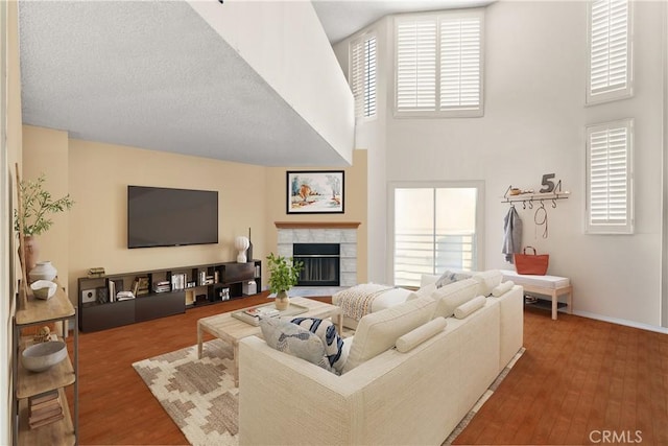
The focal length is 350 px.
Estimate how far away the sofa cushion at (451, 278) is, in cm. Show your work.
Endpoints: (435, 284), (470, 272)
True span ≈ 39.0 cm
Span in the image = √((470 - 435)² + (284 - 272)²) = 37 px
Distance = focal length × true span / span in the image = 350 × 39.0 / 37 = 368.9 cm
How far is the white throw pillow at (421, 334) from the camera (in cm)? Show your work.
Endpoints: (395, 349), (447, 321)
True span ≈ 32.9 cm
Span in the image = √((447 - 395)² + (349 - 321)²) = 59 px
Distance = focal length × true span / span in the image = 350 × 32.9 / 59 = 195.2 cm
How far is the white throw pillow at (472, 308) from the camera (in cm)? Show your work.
Endpoints: (454, 317), (486, 298)
True span ≈ 27.5 cm
Span in the image = √((486 - 454)² + (317 - 298)²) = 37 px
Distance = focal length × true span / span in the image = 350 × 27.5 / 37 = 260.1 cm
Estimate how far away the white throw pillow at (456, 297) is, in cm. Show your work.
Endpoints: (436, 304), (481, 288)
True span ≈ 35.3 cm
Span in the image = √((481 - 436)² + (304 - 288)²) = 48 px
Distance = focal length × true span / span in the image = 350 × 35.3 / 48 = 257.4 cm
